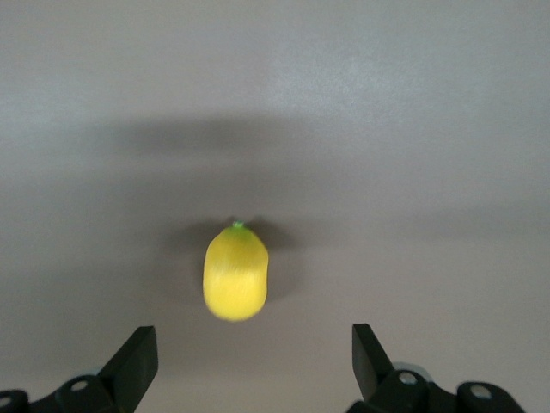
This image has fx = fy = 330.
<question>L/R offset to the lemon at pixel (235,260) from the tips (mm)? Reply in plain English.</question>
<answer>Centering the tool tip on the lemon at pixel (235,260) calls for a sideways translation of 23 mm to the left.</answer>
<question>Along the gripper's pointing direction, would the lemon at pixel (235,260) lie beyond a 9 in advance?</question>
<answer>Nope</answer>
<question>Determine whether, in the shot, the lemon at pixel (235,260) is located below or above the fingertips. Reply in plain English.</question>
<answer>In the shot, the lemon at pixel (235,260) is above the fingertips.</answer>
